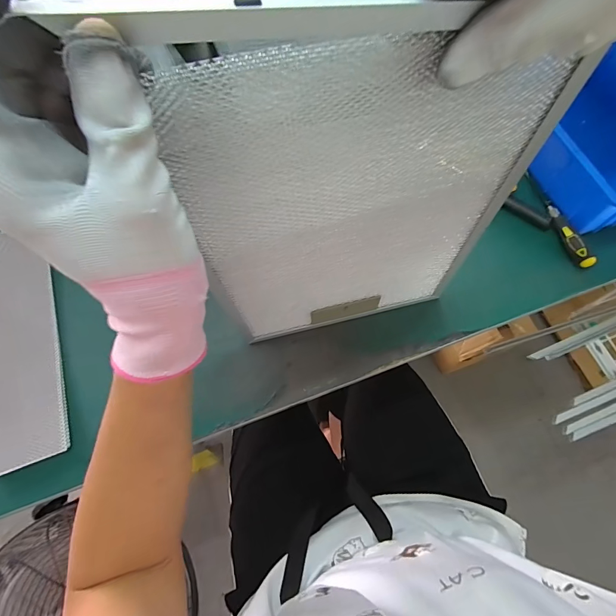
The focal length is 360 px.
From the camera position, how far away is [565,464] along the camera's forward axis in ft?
3.61

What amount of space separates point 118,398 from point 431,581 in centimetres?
25.9

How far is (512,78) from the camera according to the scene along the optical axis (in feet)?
0.61

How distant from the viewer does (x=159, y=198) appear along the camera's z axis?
14.1 cm

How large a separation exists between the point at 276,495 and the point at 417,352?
0.919 feet

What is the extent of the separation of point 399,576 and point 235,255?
286 mm

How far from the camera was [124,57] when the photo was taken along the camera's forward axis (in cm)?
12.3

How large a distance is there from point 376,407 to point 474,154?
1.588 ft

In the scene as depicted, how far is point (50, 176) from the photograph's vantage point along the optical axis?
0.439 feet

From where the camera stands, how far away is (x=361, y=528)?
0.44 metres

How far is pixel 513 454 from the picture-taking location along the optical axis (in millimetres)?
1159

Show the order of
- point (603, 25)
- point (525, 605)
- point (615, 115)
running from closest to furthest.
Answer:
1. point (603, 25)
2. point (525, 605)
3. point (615, 115)

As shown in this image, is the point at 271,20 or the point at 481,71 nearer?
the point at 271,20

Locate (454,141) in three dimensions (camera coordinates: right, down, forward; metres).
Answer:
(0.093, -0.106, 0.220)

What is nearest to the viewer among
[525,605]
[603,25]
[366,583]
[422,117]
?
[603,25]

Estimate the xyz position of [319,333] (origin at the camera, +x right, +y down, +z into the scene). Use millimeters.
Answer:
(15, 32, 458)

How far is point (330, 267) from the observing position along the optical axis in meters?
0.35

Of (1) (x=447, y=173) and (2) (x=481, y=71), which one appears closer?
(2) (x=481, y=71)

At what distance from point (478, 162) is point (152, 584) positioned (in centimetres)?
36.1

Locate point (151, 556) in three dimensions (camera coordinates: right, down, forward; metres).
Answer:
(-0.105, 0.168, 0.249)

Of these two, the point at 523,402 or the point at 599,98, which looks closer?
the point at 599,98

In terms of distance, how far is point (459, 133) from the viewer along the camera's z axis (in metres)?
0.21

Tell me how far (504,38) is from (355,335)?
0.35 metres
